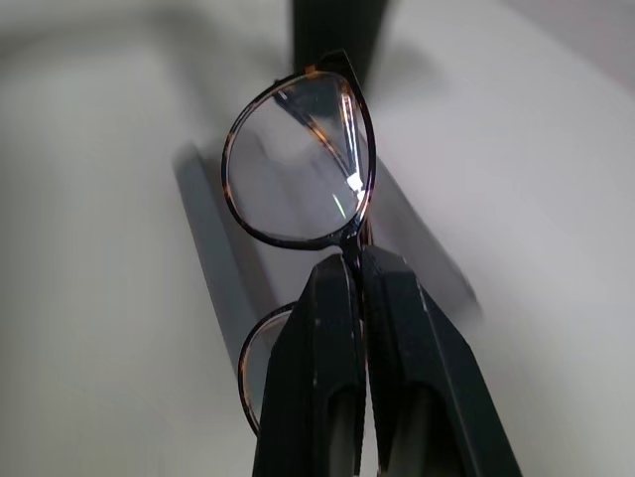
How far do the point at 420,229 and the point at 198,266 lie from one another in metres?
0.130

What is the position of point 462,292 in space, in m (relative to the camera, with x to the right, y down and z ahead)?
(0.082, 0.029, 0.214)

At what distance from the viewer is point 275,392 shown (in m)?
0.062

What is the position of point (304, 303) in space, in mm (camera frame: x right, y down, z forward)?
(-2, 12, 74)

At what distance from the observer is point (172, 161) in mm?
262

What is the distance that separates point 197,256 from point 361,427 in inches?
6.77

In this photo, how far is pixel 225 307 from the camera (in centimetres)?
20.2

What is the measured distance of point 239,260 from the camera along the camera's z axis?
218mm

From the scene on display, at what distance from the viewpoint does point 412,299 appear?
72mm

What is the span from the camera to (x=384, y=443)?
6.9cm

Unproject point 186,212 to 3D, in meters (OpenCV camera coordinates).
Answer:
(-0.078, -0.016, 0.236)

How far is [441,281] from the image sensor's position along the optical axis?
216 millimetres

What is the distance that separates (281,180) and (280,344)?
6.9 centimetres

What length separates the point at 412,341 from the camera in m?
0.064

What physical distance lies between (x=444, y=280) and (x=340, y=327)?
0.165 metres

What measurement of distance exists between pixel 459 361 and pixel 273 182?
0.083m

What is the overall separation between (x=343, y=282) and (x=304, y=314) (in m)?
0.011

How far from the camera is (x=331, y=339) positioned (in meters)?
0.065
